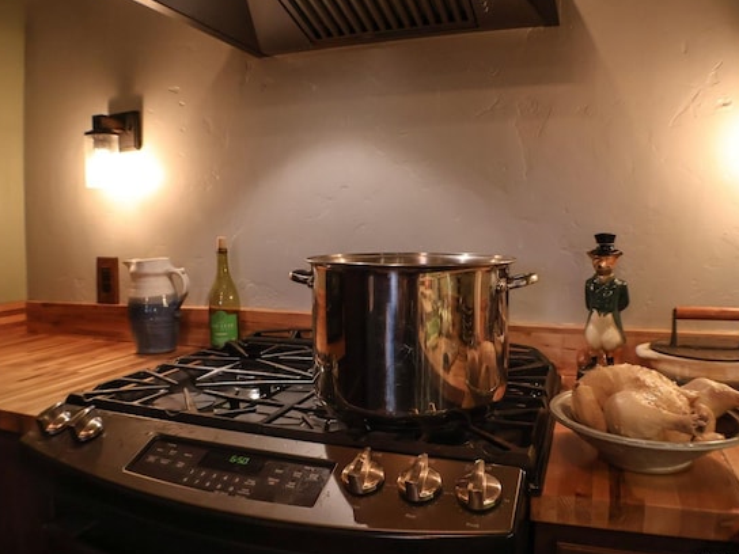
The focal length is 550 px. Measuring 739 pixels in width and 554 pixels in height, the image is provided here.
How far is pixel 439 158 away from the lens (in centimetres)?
122

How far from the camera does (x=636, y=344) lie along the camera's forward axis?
1099 mm

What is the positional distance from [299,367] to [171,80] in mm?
888

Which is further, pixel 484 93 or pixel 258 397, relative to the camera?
pixel 484 93

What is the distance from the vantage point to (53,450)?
0.78 m

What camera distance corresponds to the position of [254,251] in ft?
4.57

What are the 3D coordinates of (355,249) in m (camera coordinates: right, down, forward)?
(-0.03, -0.07, 1.30)

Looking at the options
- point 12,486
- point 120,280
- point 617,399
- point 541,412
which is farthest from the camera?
point 120,280

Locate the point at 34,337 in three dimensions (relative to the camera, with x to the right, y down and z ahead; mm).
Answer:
(-971, 175, 1580)

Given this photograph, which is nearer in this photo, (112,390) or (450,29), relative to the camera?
(112,390)

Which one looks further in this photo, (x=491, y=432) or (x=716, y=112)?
(x=716, y=112)

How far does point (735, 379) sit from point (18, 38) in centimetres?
201

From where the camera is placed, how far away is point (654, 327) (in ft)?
3.64

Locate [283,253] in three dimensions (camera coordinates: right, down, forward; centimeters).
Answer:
(-22, -6, 137)

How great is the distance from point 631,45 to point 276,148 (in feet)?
2.63

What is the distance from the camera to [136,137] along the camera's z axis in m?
1.50

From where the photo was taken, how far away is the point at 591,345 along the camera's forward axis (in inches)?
40.3

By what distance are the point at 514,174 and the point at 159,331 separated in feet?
2.92

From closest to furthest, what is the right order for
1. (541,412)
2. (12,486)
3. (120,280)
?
(541,412) < (12,486) < (120,280)

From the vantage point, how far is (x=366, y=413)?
0.72 m

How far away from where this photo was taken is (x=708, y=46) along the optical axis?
1050 mm

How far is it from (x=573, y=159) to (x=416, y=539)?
33.3 inches

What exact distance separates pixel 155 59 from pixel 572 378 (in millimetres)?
1311
